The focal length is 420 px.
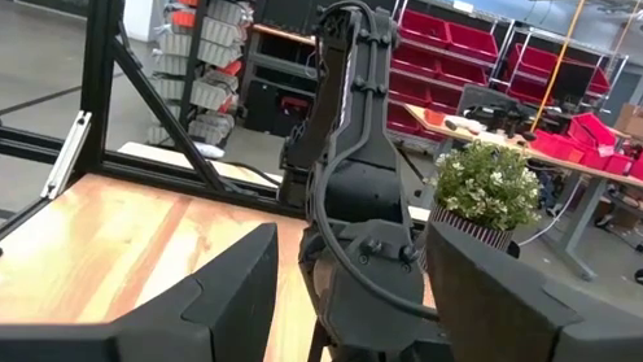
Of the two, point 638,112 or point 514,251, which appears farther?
point 638,112

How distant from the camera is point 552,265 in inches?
95.34

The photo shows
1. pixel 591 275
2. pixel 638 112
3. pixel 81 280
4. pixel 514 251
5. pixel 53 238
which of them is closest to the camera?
pixel 81 280

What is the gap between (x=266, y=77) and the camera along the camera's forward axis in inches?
126.00

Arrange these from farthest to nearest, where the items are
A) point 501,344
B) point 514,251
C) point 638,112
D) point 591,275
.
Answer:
point 638,112 > point 591,275 > point 514,251 > point 501,344

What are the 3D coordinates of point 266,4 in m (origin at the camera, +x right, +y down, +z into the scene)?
(-0.443, -1.412, 3.287)

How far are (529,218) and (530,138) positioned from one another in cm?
185.5

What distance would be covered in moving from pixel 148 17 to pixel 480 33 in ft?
9.44

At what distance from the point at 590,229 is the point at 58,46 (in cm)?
489.3

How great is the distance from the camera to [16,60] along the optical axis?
10.447ft

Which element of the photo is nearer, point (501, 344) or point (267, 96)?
point (501, 344)

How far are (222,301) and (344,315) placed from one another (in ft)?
0.61

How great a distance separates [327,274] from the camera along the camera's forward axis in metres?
0.27

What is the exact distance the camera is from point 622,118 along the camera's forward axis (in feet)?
9.09

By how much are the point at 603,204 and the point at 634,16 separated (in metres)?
1.78

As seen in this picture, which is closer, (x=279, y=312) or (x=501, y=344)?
(x=501, y=344)

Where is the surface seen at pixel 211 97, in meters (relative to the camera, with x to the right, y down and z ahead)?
(-0.600, -0.454, 2.260)

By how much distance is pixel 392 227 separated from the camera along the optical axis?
0.26 meters

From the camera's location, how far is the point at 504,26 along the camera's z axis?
135.46 inches

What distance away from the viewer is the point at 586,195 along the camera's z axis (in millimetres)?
2520

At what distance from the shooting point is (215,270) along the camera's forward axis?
3.01 inches

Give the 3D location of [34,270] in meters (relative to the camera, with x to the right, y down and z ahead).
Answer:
(-0.302, 0.094, 0.431)

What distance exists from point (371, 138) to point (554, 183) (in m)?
3.43
